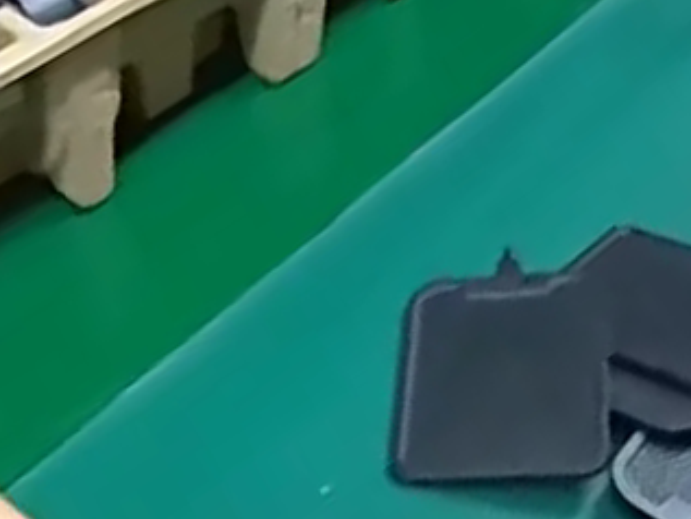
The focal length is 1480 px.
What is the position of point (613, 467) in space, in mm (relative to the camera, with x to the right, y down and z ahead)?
(96, 74, 537)

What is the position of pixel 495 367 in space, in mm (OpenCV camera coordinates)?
(58, 41, 573)

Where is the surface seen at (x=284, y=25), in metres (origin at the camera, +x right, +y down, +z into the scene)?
(-0.030, -0.114, 0.712)

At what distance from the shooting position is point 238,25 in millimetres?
725

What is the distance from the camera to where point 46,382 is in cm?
67.7

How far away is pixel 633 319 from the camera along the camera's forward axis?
582 mm

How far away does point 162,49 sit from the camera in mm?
681

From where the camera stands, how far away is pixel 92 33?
59.3 cm

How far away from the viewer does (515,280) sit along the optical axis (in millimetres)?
610

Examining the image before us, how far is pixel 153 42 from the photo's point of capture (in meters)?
0.676

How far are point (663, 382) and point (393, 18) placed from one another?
1.068 ft

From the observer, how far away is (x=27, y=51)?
577mm

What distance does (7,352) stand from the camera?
26.10 inches
